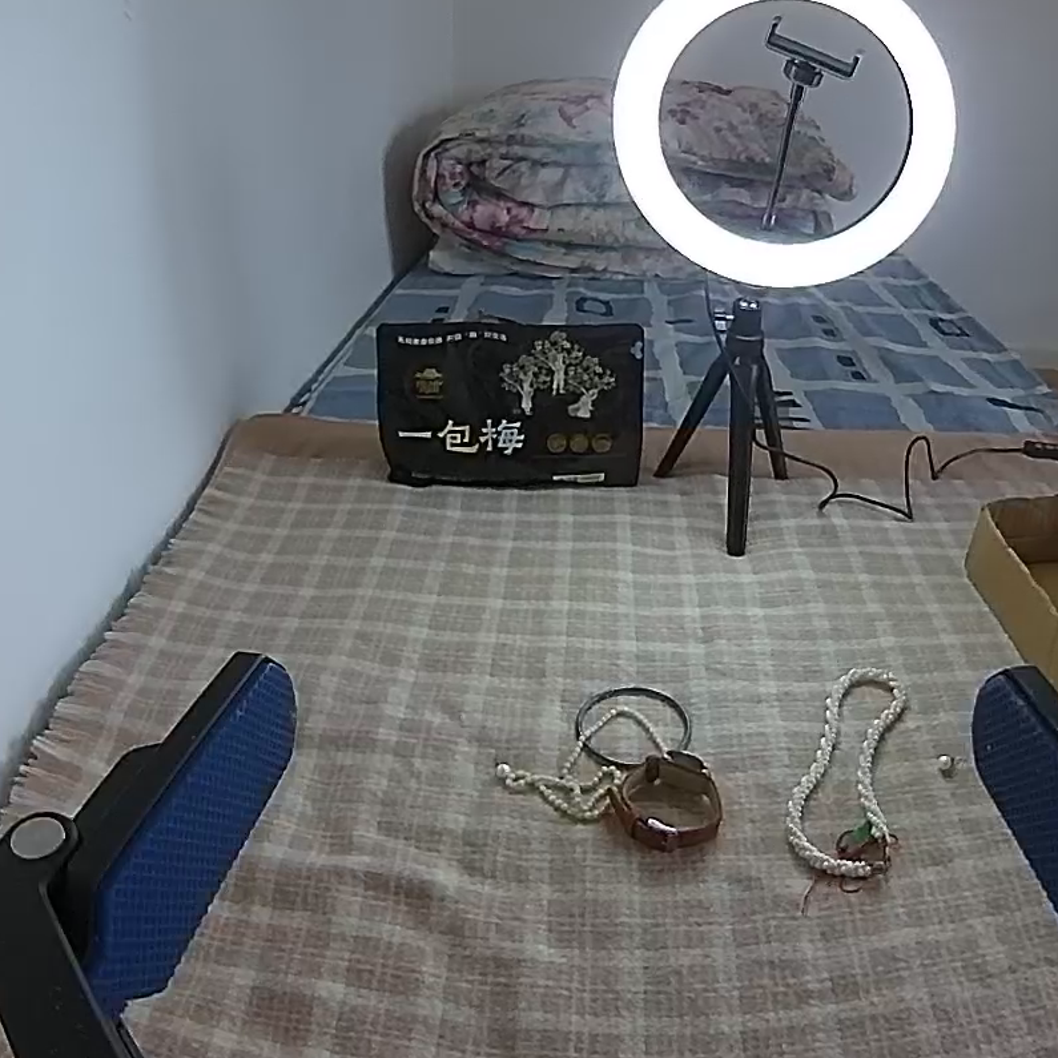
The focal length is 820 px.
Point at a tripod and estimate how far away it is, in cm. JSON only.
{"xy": [741, 445], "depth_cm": 68.0}
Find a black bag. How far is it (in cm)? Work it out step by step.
Pixel: (511, 423)
Edge pixels: (375, 403), (642, 403)
Apparent span = 642 − 375 = 267 px
True span ≈ 23.8 cm
Depth = focal length × true span / apparent span = 820 × 23.8 / 267 = 73.1 cm
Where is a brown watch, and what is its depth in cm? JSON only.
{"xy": [666, 801], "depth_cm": 43.7}
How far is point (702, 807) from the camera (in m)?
0.433
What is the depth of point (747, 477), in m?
0.682
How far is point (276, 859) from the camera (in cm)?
37.2
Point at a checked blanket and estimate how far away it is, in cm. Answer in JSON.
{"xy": [489, 924], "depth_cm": 35.8}
